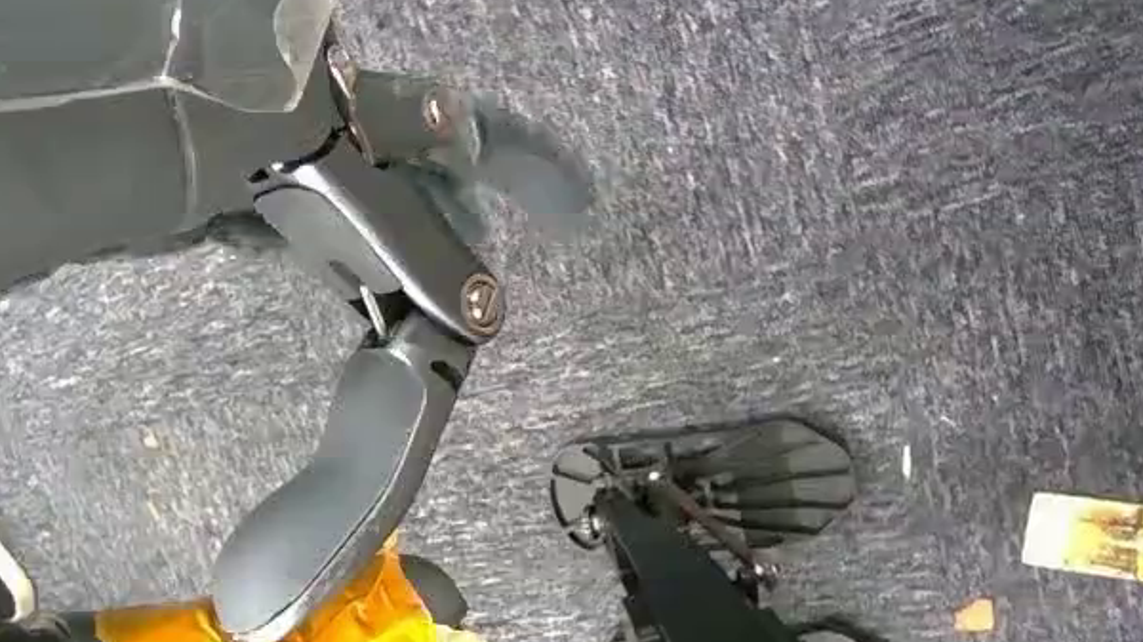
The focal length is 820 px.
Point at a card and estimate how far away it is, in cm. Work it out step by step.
Location: (1103, 540)
Edge pixels: (1102, 576), (1111, 500)
Apparent span = √((1111 − 1102)² + (576 − 500)²) = 77 px
Actual span ≈ 5.3 cm
Depth = focal length × actual span ÷ apparent span = 820 × 5.3 ÷ 77 = 56.4 cm
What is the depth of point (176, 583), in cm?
96.7
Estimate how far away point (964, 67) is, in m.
0.505
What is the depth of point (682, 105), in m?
0.583
